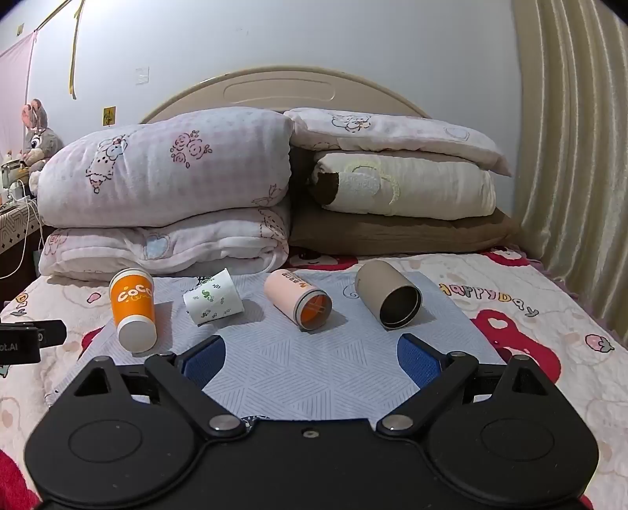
Q1. Width across the pink cup, please. No need to be exact.
A1. approximately 0.06m

Q2. Work out how long the pink cup is. No need to be exact.
A2. approximately 0.12m

Q3. which of the headboard and the pink cup does the camera see from farther away
A3. the headboard

Q4. The bedsheet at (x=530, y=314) is how far from the camera? No need to be exact.
A4. approximately 0.49m

